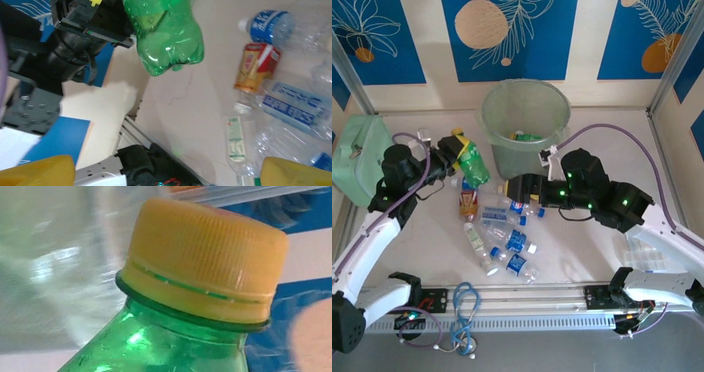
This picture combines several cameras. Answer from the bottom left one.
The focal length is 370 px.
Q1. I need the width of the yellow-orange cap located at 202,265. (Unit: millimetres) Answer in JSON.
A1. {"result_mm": 22}

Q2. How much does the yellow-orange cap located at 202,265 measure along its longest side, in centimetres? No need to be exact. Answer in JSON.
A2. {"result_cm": 3}

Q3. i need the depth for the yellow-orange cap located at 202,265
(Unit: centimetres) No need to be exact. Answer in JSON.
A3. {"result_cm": 7}

